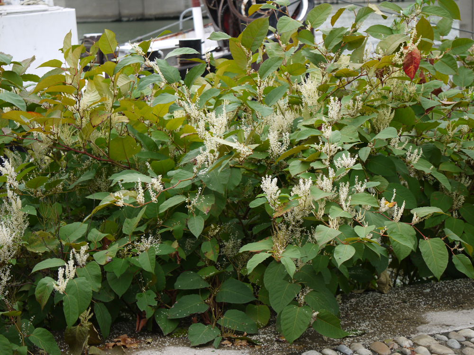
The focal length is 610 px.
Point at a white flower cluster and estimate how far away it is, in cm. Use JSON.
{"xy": [271, 190], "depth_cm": 157.2}
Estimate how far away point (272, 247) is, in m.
1.590
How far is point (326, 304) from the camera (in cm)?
167.9
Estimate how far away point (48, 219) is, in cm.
183.6
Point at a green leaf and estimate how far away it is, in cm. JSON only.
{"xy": [434, 255], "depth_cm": 159.7}
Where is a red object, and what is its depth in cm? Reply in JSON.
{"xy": [411, 62], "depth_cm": 177.2}
